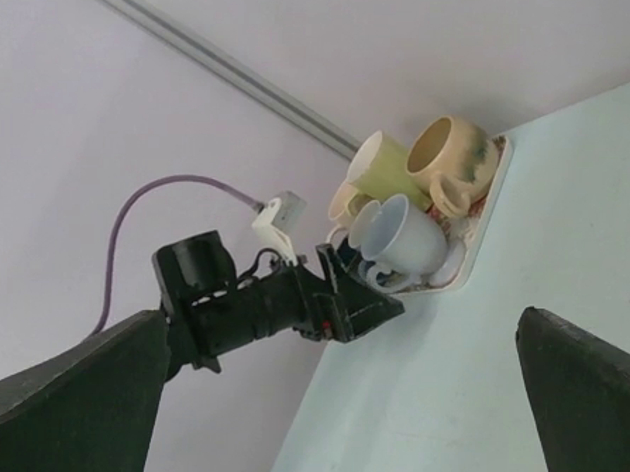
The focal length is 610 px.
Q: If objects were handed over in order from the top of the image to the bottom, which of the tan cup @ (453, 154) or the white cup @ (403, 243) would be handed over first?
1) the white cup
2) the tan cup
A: 2)
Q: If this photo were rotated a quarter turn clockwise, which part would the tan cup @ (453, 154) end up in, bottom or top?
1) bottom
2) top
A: 1)
